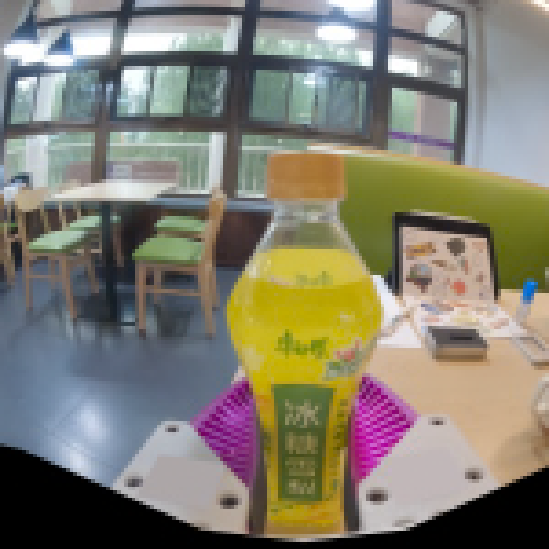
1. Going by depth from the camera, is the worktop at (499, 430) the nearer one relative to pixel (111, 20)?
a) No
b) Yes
b)
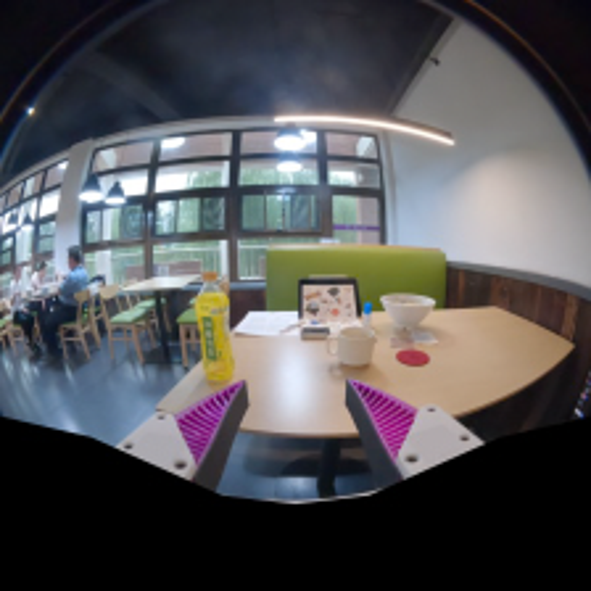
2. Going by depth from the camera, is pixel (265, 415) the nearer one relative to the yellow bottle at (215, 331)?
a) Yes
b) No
a)
